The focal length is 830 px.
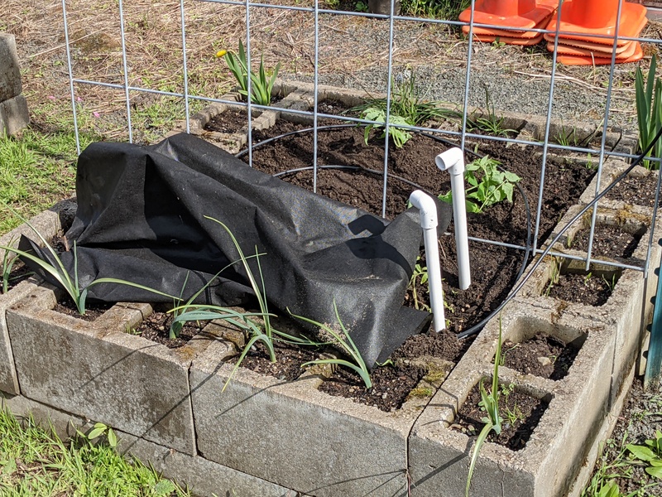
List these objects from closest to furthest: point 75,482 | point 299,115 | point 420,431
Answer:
point 420,431
point 75,482
point 299,115

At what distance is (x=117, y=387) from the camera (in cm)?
251

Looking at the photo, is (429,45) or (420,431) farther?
(429,45)

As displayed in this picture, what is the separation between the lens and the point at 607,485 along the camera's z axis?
8.04ft

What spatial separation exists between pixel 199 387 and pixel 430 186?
5.01 ft

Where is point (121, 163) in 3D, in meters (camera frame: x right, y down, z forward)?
(-0.68, -0.28, 2.71)

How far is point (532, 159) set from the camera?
143 inches

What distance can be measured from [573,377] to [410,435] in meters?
0.51

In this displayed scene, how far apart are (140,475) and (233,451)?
371mm

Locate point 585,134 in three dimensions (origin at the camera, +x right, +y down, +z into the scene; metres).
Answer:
(1.15, -0.51, 3.78)

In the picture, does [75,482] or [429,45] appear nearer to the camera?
[75,482]

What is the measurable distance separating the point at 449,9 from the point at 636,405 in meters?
4.11

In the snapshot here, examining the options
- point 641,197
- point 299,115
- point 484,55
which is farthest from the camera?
point 484,55

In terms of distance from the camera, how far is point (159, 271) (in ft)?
8.74

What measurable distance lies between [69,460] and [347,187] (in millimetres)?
1536

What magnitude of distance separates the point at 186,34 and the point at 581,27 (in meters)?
2.81

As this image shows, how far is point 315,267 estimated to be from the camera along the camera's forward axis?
257 centimetres

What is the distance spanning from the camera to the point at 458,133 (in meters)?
2.81

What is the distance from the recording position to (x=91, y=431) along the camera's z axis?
2.63m

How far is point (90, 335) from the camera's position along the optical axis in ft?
8.09

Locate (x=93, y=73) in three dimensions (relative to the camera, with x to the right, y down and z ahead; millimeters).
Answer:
(-1541, -1133, 5402)

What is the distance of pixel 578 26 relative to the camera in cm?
582
